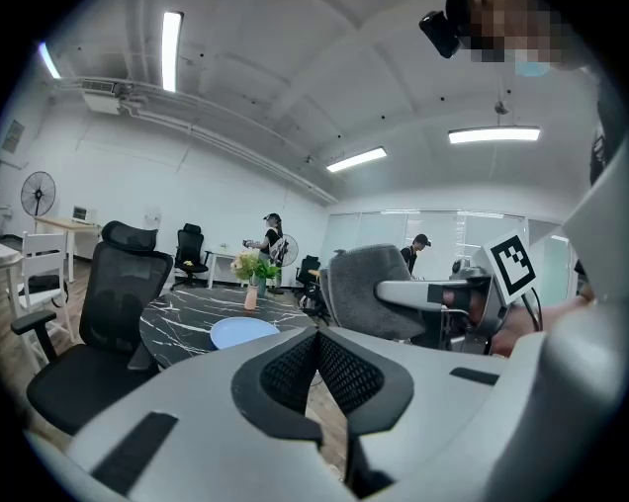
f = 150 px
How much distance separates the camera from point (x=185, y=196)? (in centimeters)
It's 223.6 cm away.
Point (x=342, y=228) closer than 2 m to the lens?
No.
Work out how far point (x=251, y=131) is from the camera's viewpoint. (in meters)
About 2.578 m from the camera.
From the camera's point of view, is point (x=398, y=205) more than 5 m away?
No.
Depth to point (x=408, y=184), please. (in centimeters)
Maybe 279.2 cm.
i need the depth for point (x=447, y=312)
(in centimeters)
12.1 cm or so.
